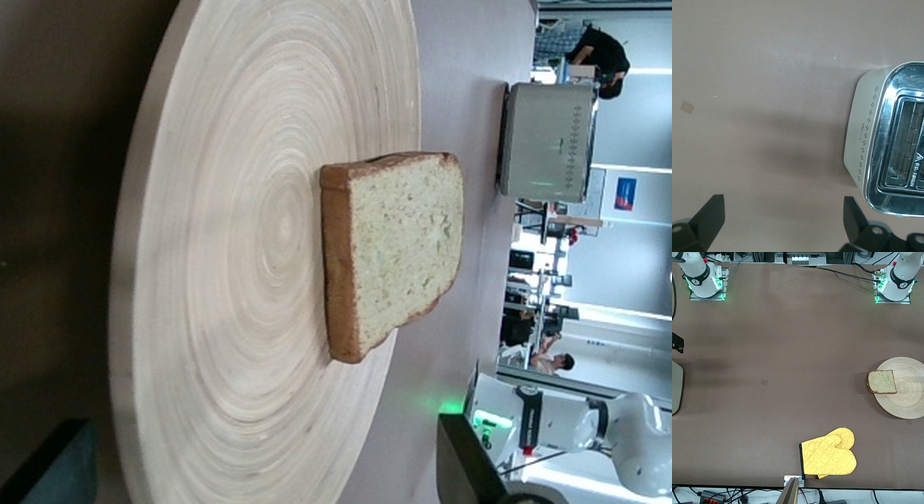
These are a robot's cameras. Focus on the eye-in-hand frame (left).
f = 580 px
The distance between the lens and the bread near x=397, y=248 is 359 mm.
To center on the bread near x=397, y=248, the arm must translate right.
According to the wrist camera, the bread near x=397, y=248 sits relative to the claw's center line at 21 mm up.
